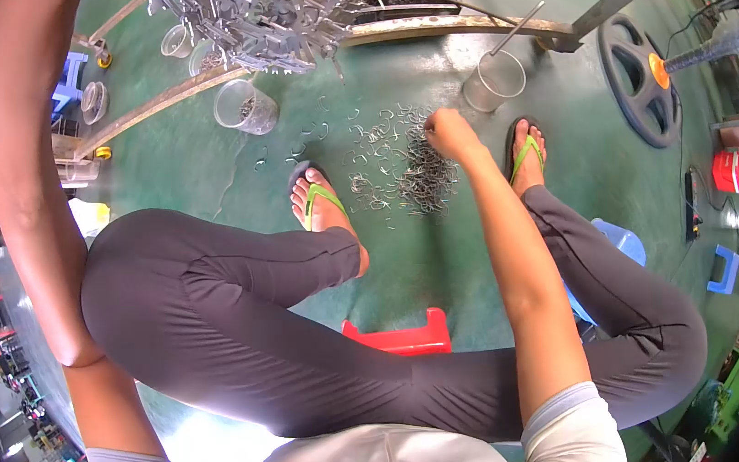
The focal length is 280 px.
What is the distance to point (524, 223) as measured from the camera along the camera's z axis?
33.5cm

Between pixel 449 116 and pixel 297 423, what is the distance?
520 mm

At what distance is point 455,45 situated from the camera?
55.3 cm

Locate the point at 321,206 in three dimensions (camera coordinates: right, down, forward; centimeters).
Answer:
(-9.6, -4.9, 56.4)

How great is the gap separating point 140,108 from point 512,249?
79.9 centimetres

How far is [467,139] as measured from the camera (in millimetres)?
421

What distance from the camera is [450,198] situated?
61.0 cm

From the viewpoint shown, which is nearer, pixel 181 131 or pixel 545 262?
pixel 545 262

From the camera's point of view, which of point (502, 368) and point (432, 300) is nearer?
point (502, 368)

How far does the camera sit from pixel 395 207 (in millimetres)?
619

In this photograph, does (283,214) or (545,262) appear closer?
(545,262)

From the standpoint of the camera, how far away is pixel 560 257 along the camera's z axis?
37.8 centimetres

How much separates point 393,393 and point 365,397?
43 millimetres

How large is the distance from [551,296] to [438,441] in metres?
0.197

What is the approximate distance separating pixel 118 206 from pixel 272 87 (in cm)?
71.5

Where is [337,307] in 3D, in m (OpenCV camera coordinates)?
(-0.077, 0.186, 0.666)

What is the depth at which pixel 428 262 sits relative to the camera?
63.6cm

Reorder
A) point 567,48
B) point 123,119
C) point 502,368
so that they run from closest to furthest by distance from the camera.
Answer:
point 502,368, point 567,48, point 123,119

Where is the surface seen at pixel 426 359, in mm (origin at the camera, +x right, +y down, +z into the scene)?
(86, 195, 391)

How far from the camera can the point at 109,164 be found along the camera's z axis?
665 millimetres

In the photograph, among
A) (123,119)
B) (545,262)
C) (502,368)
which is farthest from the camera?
(123,119)

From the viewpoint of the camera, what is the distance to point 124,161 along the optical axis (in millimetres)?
656

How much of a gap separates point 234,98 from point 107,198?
0.683 metres
